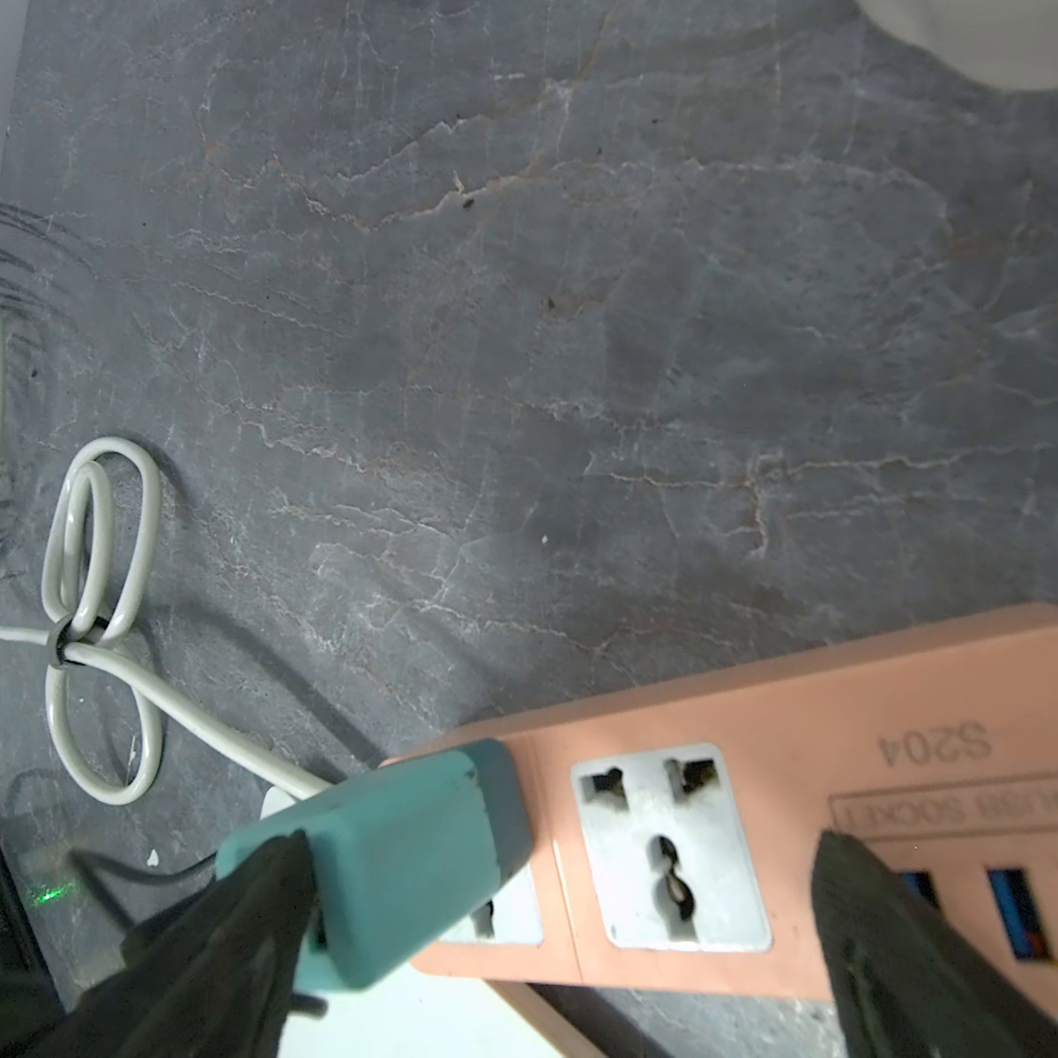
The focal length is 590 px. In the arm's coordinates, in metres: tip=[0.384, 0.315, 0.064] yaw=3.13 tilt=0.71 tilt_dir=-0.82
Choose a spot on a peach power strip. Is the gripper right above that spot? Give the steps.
Peach power strip: pixel (742, 722)
Going straight down, the gripper lands at: (634, 807)
Offset right in the picture: about 0.022 m
Offset up in the picture: about 0.018 m
Picture right, in the arm's axes = (cos(yaw), sin(yaw)) = (cos(3.13), sin(3.13)) = (-1.000, 0.012)
Picture up, in the arm's axes = (-sin(yaw), cos(yaw)) = (-0.012, -1.000)
Move = offset right * picture right + offset up * picture up = 0.022 * (-1.000, 0.012) + 0.018 * (-0.012, -1.000) = (-0.022, -0.018) m
Goal = tip + move = (0.384, 0.315) + (-0.022, -0.018) = (0.362, 0.297) m
Length of the move = sqrt((-0.022)^2 + (-0.018)^2) = 0.028 m
Lined up (within 0.02 m)? 0.028 >= 0.02, so no
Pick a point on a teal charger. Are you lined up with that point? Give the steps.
Teal charger: pixel (413, 862)
Going straight down, the gripper lands at: (634, 807)
Offset right in the picture: about -0.028 m
Offset up in the picture: about -0.004 m
Picture right, in the arm's axes = (cos(yaw), sin(yaw)) = (cos(3.13), sin(3.13)) = (-1.000, 0.012)
Picture up, in the arm's axes = (-sin(yaw), cos(yaw)) = (-0.012, -1.000)
Move = offset right * picture right + offset up * picture up = -0.028 * (-1.000, 0.012) + (-0.004) * (-0.012, -1.000) = (0.028, 0.004) m
Goal = tip + move = (0.384, 0.315) + (0.028, 0.004) = (0.412, 0.319) m
Length of the move = sqrt(0.028^2 + 0.004^2) = 0.028 m
Lined up (within 0.02 m)? 0.028 >= 0.02, so no
